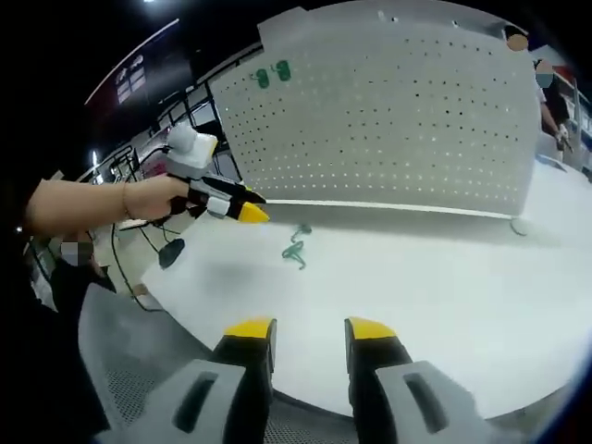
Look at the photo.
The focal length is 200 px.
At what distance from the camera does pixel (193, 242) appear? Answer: 18.4 inches.
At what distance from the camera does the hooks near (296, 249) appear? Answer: 13.9 inches.
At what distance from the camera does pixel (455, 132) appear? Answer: 9.2 inches.
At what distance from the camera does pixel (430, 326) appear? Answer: 7.2 inches.
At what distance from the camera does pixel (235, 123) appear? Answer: 16.0 inches.
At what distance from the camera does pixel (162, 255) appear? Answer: 16.5 inches.
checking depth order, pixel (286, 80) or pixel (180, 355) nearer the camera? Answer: Pixel (180, 355).
